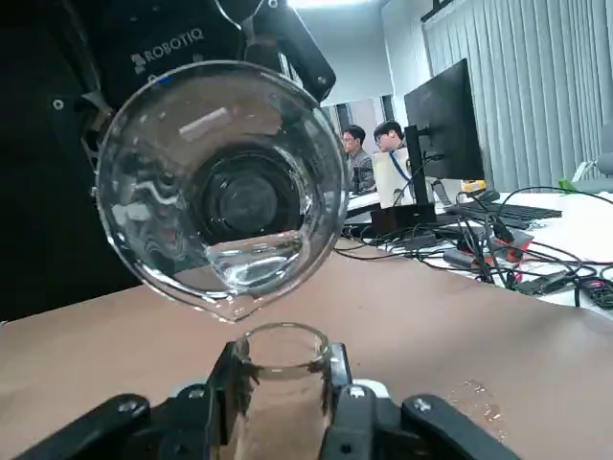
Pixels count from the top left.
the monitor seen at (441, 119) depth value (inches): 45
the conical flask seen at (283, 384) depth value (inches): 5
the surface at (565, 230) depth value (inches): 32
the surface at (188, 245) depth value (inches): 8
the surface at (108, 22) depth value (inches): 9
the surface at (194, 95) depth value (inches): 8
